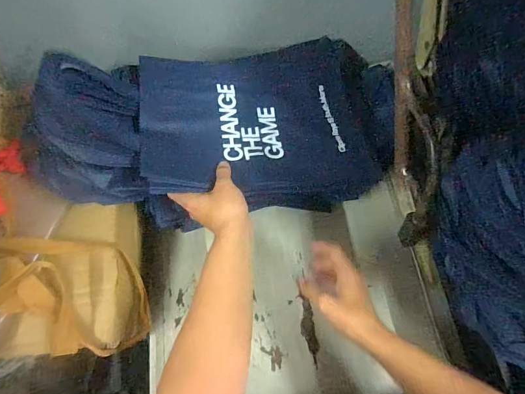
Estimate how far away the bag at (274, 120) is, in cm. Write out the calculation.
Edges: (138, 121), (373, 121)
Real size ≈ 37.8 cm
Apparent size = 373 - 138 = 235 px
Focal length ≈ 370 px
Distance from the camera = focal length · real size / apparent size = 370 · 37.8 / 235 = 59.5 cm
